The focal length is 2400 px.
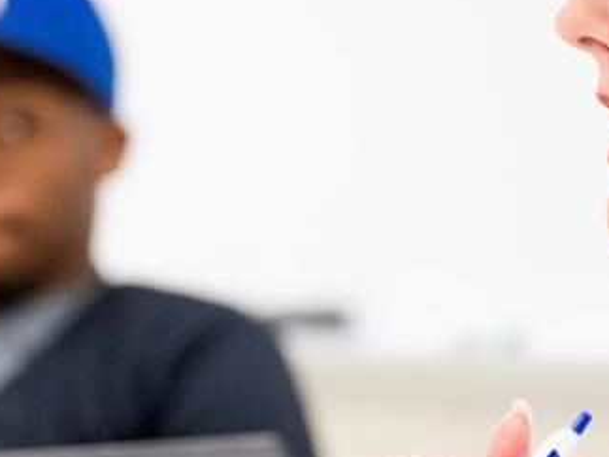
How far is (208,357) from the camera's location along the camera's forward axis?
80.9 inches

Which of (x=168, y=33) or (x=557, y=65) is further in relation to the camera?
(x=168, y=33)

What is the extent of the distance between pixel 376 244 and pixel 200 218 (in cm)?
32

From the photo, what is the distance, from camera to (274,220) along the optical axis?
2.93m

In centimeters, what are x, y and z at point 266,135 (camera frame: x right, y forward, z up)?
(-5, 293, 11)

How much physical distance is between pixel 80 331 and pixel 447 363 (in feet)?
2.10

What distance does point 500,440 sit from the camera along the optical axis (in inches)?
42.3

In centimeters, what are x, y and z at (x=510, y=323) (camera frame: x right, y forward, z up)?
(22, 263, -10)

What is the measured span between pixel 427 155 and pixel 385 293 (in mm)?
183

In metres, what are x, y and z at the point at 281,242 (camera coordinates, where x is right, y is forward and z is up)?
(-0.03, 2.92, -0.02)

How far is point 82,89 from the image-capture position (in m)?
2.19

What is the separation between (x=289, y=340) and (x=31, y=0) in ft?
2.73

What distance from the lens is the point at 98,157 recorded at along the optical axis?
2243 mm

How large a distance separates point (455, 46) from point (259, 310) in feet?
1.51

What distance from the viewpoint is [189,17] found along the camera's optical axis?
3019mm

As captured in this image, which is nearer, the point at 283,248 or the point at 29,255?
the point at 29,255

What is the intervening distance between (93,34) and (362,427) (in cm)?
90

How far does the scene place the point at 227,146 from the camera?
2.98 meters

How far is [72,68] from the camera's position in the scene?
2147 mm

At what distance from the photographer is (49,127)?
219cm
